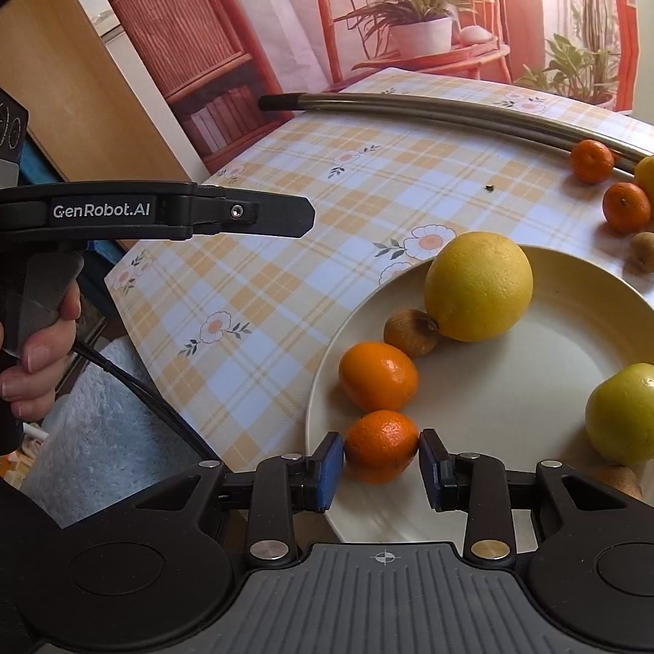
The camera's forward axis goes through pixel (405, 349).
(1) Using a camera-centered coordinate system with x right, y down, z forward, where is the small tangerine, in centimeters?
Solution: [0.0, 3.3, 13.4]
